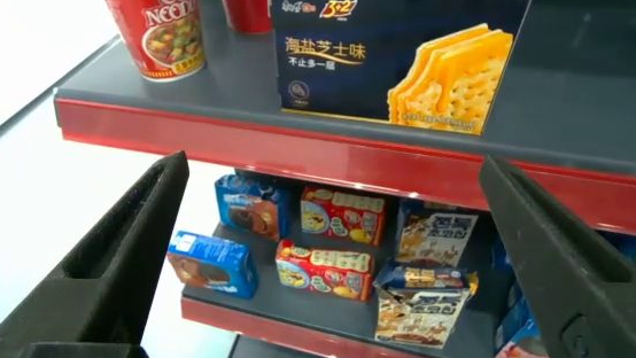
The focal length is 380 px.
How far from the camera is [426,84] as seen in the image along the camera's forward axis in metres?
0.265

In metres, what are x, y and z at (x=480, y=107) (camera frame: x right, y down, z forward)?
(0.113, -0.050, 0.266)

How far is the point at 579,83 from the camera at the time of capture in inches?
12.03

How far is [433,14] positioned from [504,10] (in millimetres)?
40

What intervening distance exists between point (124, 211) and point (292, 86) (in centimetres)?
21.2

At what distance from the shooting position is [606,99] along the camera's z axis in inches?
11.44

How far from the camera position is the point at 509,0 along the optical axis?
22.0 cm

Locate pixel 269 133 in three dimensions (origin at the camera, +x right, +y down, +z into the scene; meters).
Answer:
(-0.039, -0.036, 0.300)

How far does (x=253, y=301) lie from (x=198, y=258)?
0.382ft

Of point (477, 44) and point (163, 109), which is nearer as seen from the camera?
point (477, 44)

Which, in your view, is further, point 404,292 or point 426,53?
point 404,292

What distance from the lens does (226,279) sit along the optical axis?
22.58 inches

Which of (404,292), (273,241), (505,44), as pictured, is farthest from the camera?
(273,241)

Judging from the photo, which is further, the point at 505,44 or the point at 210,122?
the point at 210,122

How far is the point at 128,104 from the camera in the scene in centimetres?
32.0

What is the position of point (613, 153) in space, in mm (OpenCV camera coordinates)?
(193, -17, 252)

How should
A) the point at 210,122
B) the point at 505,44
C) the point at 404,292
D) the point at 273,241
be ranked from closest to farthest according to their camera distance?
1. the point at 505,44
2. the point at 210,122
3. the point at 404,292
4. the point at 273,241

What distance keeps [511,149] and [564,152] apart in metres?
0.032

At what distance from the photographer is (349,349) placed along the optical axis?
1.827 feet

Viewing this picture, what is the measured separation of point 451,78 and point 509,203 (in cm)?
16.6

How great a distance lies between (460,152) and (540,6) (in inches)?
9.73

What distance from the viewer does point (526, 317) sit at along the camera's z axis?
1.517 ft

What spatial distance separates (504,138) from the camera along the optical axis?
0.268 metres
